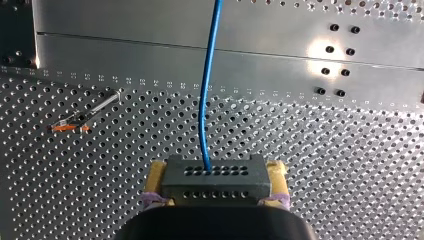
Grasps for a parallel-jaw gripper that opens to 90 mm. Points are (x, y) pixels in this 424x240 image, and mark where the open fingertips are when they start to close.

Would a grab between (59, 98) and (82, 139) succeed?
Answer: Yes

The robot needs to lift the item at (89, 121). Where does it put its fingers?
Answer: [[77, 106], [81, 131]]

